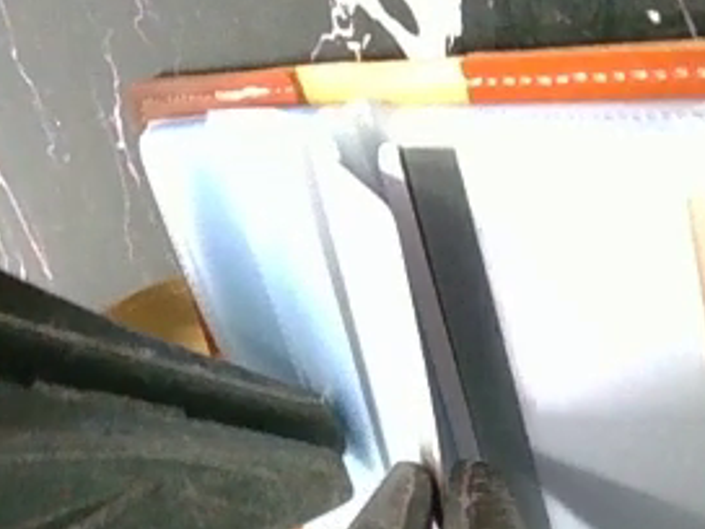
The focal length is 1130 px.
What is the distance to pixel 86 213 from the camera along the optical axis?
10.92 inches

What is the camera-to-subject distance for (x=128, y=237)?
0.265m

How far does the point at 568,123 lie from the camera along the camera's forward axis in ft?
0.430

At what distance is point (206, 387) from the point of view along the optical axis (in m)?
0.194

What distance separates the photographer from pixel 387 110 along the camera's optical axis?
0.159 m

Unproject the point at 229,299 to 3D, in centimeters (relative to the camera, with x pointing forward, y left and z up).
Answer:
(21.5, 2.2, -0.7)

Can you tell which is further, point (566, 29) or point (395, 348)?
point (395, 348)

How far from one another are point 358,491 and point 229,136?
0.068 m

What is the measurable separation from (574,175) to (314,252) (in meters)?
0.061

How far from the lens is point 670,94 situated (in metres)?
0.119

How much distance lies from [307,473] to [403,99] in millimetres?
69

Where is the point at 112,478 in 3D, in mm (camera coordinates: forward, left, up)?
(178, 37, -33)

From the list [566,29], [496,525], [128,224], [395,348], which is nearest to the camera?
[496,525]

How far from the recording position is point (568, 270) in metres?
0.142

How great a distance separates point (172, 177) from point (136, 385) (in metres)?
0.042

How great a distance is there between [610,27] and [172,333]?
132mm

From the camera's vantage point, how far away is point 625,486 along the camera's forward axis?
0.488 feet

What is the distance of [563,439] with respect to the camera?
15.6 cm

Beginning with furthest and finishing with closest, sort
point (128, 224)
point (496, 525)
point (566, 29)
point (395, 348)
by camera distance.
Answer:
point (128, 224) → point (395, 348) → point (566, 29) → point (496, 525)

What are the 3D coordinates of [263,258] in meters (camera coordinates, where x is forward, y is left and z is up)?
(0.200, 0.015, 0.001)

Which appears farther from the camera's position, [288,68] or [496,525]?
[288,68]

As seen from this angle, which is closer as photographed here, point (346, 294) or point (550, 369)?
point (550, 369)
